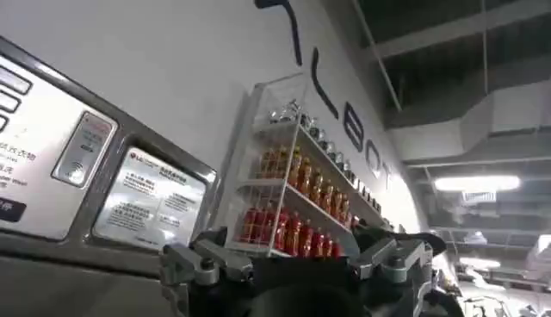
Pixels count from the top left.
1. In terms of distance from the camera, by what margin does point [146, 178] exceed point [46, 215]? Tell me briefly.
Close to 7.5 cm.
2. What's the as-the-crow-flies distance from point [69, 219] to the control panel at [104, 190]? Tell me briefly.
Close to 3.5 cm.
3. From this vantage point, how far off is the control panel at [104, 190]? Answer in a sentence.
I'd say 25.1 cm.
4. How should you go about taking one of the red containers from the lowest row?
Grip one gently around its body and draw it straight out so its closely packed neighbours aren't knocked over.
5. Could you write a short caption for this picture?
A robot gripper looks up at a wall-mounted rack of drinks beside a grey machine with printed labels.
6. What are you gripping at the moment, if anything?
Nothing that I can see.
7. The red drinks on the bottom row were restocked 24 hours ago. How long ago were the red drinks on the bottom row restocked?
They were restocked 24 hours ago.
